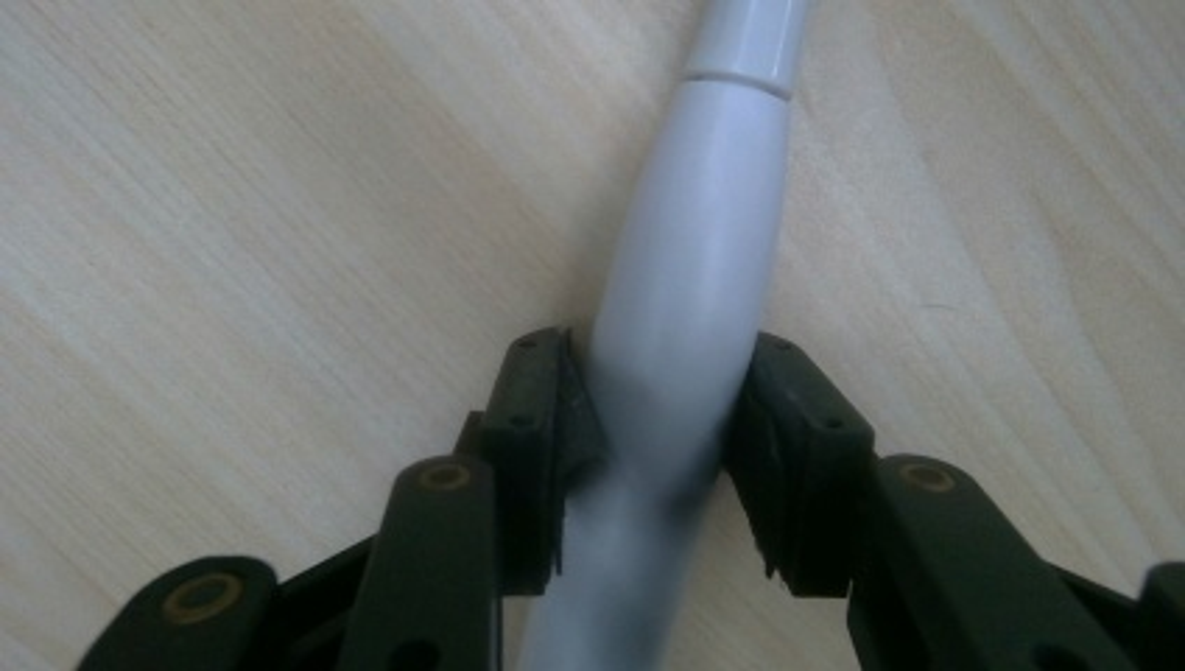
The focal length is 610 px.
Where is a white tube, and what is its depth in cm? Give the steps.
Position in the image: (688, 275)
Edges: (599, 318), (747, 358)
Apparent size = √((747 − 599)² + (358 − 318)²) = 153 px
True size ≈ 2.1 cm
Distance = focal length × true size ÷ apparent size = 610 × 2.1 ÷ 153 = 8.4 cm
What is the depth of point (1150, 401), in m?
0.109
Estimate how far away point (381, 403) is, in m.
0.113
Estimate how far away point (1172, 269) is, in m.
0.104
